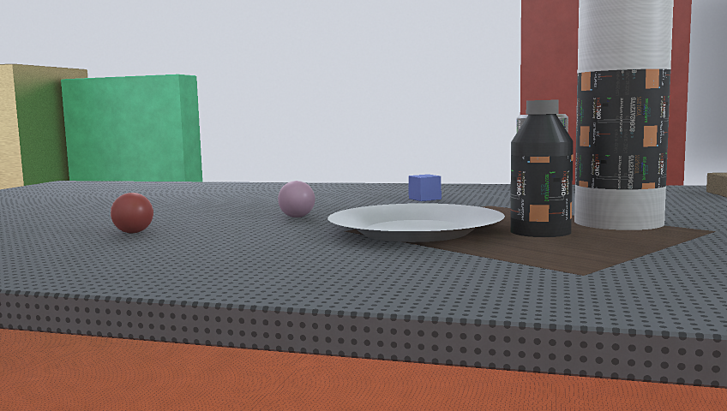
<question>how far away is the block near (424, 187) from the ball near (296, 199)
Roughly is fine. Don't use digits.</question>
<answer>Twenty-one centimetres</answer>
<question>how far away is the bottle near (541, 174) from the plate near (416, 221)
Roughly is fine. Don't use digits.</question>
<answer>Fifteen centimetres</answer>
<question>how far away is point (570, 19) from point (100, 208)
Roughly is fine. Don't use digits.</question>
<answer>One hundred ninety-two centimetres</answer>
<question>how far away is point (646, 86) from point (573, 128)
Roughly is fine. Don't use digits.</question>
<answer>One hundred eighty-three centimetres</answer>
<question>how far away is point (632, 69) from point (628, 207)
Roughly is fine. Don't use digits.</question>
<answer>Thirteen centimetres</answer>
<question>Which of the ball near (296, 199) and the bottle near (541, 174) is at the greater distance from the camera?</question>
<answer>The ball</answer>
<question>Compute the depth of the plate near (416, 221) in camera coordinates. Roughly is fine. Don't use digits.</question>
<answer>Seventy-two centimetres</answer>
